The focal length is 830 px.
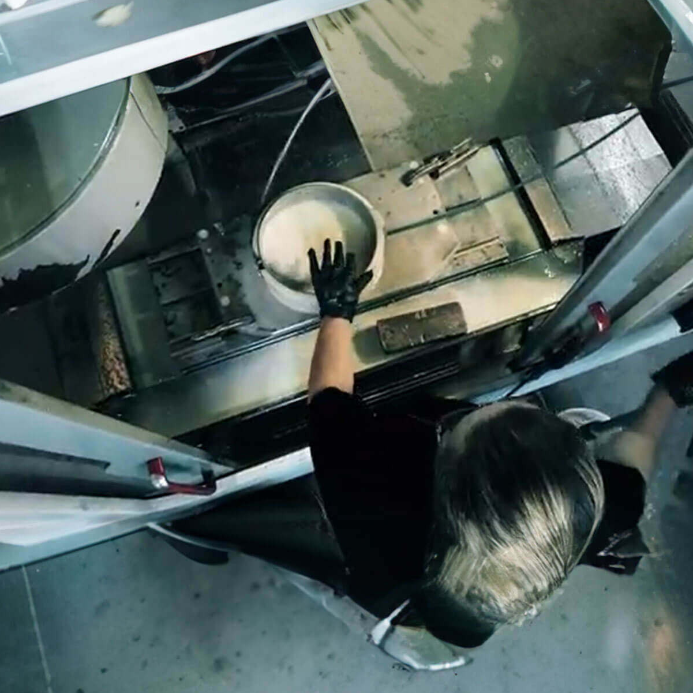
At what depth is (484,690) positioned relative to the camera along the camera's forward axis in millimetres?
1767

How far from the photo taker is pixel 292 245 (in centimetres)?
135

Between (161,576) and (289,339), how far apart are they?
29.4 inches

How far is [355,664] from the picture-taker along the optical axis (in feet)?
5.88

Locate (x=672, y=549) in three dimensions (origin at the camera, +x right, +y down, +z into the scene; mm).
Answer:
(718, 445, 1828)

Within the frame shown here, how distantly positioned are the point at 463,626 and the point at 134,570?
0.91 meters

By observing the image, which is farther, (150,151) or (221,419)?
(221,419)

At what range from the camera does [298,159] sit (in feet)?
4.88

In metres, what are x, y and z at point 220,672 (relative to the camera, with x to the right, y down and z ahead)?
(-0.27, 0.69, 1.79)

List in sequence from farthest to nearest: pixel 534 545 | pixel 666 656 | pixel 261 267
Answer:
pixel 666 656, pixel 261 267, pixel 534 545

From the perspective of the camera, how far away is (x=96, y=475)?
1140 mm

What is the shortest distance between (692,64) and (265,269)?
0.71m

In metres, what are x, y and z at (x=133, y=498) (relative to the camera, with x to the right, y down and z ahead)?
(-0.34, 0.24, 1.34)

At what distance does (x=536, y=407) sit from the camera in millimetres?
1068

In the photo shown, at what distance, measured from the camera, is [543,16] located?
1.12 metres

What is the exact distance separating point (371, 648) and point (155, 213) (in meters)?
1.02

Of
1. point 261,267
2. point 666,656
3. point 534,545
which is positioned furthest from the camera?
point 666,656

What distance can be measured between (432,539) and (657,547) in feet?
3.20

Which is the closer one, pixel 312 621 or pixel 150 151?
pixel 150 151

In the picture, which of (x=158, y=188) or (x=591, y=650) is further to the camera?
(x=591, y=650)

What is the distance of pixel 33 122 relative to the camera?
3.33 feet

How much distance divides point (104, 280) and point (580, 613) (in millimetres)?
1211

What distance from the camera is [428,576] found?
3.54 ft
